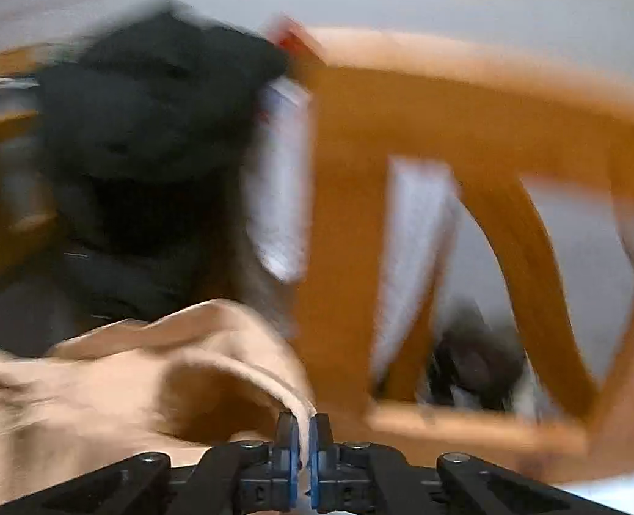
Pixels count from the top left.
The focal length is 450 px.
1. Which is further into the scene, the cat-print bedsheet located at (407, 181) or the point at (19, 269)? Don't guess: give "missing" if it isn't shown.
missing
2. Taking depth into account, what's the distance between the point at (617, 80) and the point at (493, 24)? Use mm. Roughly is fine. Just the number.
555
